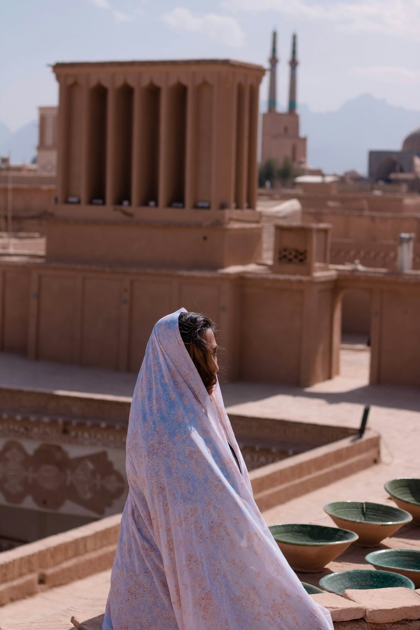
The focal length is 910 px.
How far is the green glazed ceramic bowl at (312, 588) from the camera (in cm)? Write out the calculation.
Endpoints: (301, 582), (323, 591)
Physical size ≈ 13.8 cm
Apparent size = √((323 - 301)² + (591 - 582)²) = 24 px
Depth = focal length × physical size / apparent size = 910 × 13.8 / 24 = 523.2 cm
